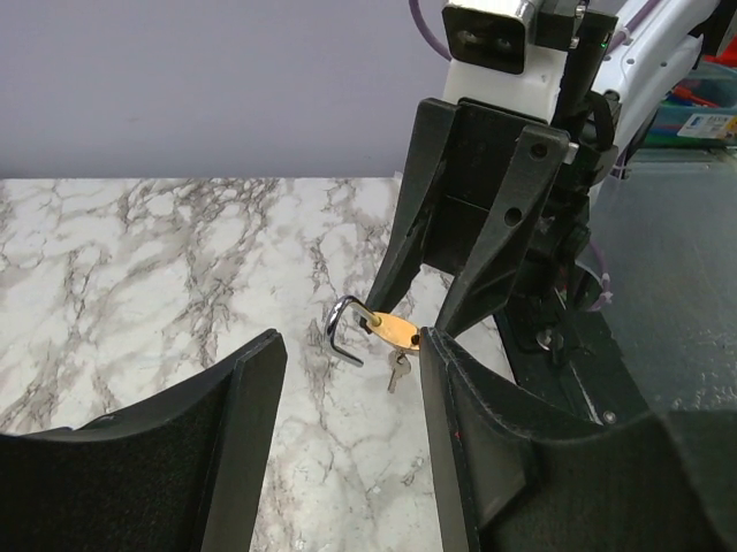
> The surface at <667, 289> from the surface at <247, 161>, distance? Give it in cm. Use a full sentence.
Between the surface at <667, 289> and the surface at <247, 161>, the distance is 64.0 cm.
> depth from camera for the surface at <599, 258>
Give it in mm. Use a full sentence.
The camera sees the surface at <599, 258> at a depth of 596 mm.
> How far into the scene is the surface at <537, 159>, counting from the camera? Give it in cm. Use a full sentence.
The distance from the camera to the surface at <537, 159> is 21.2 cm.
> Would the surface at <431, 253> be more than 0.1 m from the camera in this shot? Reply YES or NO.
YES.
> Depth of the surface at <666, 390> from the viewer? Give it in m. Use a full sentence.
From where the picture was taken, the surface at <666, 390> is about 0.460 m away.
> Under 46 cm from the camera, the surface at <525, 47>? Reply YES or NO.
YES.
